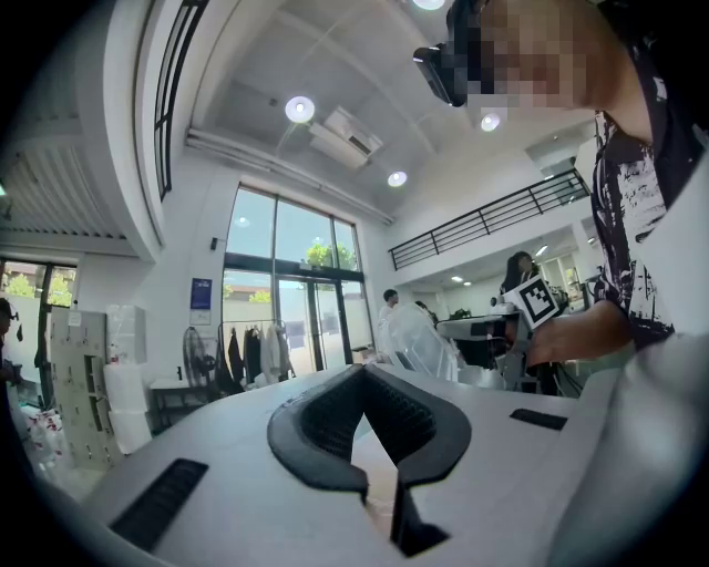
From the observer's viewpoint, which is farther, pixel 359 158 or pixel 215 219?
pixel 359 158

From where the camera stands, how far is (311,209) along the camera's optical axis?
4.349m

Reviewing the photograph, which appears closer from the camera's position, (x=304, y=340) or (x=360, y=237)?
(x=304, y=340)

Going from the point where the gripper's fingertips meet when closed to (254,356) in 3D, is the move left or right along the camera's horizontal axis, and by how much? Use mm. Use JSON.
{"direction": "left", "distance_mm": 1508}

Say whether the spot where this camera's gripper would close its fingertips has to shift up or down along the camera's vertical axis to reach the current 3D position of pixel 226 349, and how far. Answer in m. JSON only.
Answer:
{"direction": "down", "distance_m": 0.950}

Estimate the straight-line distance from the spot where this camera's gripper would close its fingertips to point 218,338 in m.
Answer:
2.873

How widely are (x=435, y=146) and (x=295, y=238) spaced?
5.387m

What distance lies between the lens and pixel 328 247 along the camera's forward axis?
14.615 feet

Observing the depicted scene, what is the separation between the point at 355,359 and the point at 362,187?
5569 mm

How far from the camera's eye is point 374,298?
4803 mm

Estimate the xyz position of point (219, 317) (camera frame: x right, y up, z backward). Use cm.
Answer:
(-209.5, -52.2, -208.1)

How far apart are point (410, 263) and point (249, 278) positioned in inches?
181.87

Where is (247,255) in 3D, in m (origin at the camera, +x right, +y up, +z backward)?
(-2.126, 0.527, -2.845)

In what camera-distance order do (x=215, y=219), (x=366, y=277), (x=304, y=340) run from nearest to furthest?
(x=215, y=219), (x=304, y=340), (x=366, y=277)

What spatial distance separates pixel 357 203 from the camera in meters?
4.841

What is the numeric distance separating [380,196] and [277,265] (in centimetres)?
490.6

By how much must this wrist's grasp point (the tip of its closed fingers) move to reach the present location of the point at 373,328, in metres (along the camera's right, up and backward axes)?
(0.424, -1.260, -4.594)

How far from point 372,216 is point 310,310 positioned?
389.1 cm

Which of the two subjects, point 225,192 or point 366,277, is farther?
point 366,277

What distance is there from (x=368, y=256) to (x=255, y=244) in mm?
3148

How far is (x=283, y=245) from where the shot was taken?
3490 mm

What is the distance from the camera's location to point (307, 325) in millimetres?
3393

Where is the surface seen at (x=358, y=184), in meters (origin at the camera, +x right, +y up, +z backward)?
(-0.017, 3.485, -5.428)

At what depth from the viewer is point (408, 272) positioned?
214.50 inches

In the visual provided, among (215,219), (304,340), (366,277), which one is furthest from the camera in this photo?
(366,277)

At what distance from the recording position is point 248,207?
309.6 centimetres

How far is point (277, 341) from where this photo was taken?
234.6 cm
